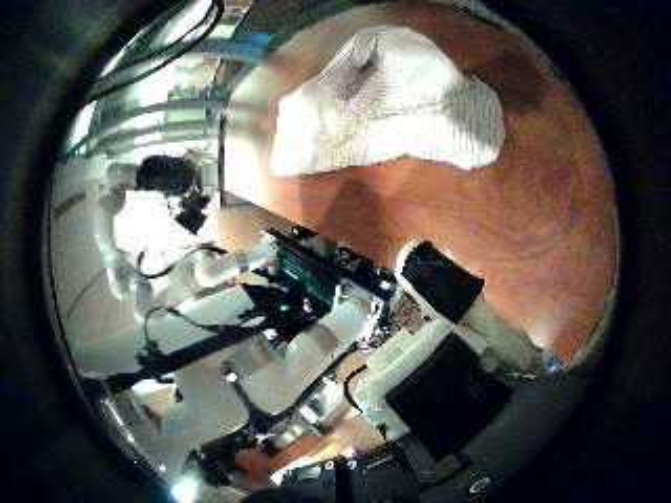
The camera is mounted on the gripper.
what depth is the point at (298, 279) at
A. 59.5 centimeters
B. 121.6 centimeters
A.
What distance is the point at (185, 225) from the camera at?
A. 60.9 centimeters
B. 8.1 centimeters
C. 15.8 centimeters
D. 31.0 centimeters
D.
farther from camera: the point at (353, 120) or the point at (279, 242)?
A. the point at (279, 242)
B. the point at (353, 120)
A.
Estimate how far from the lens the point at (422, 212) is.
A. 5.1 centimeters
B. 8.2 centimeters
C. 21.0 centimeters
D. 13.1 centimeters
C.
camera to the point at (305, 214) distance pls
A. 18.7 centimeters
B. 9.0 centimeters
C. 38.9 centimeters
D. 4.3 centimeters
C.
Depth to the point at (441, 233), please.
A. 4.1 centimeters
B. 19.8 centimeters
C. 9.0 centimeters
B.
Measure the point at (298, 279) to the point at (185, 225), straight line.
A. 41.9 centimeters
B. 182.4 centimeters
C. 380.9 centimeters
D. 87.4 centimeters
A.
